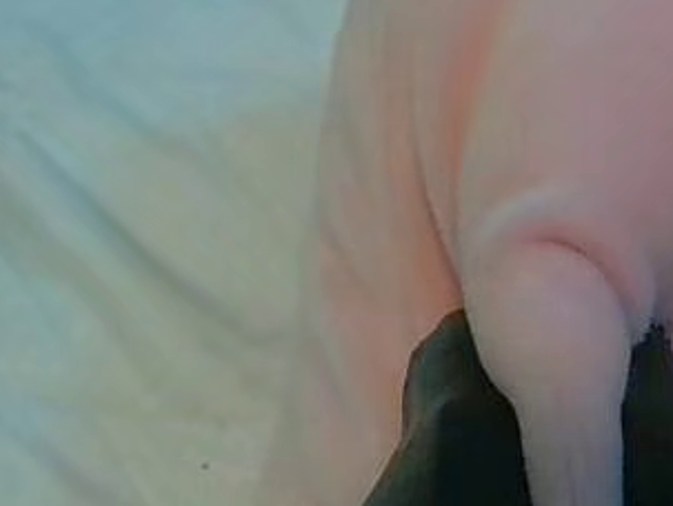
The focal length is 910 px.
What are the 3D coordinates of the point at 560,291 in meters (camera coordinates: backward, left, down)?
(-0.067, -0.017, 0.003)

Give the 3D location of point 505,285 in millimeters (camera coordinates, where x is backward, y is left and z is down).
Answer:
(-69, -13, 3)

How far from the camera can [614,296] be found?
68mm

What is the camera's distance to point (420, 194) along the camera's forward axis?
105 millimetres

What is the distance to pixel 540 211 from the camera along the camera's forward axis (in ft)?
0.228

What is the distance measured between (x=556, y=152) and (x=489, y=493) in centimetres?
2.9

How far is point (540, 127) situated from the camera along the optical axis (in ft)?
0.247

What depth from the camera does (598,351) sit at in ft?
0.216

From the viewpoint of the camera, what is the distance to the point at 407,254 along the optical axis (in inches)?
5.23

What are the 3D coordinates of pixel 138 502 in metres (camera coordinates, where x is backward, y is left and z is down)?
(-0.223, 0.047, 0.060)

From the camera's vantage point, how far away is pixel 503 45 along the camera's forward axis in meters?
0.085

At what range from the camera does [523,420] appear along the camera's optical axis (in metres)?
0.066

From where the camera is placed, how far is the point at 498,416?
0.066 meters
